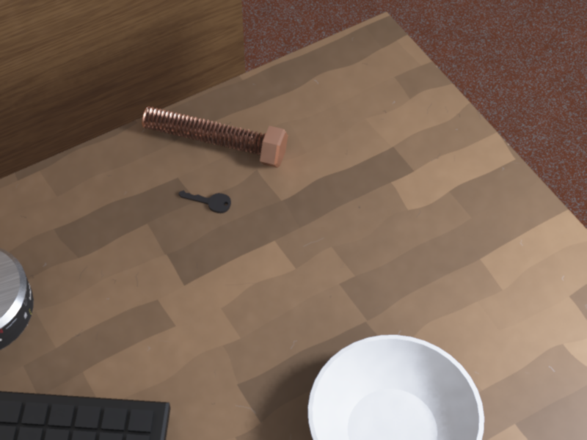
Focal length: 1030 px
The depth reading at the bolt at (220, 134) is 87 cm.
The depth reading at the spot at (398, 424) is 74 cm.
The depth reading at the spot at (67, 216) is 85 cm.
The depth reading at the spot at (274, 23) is 221 cm.
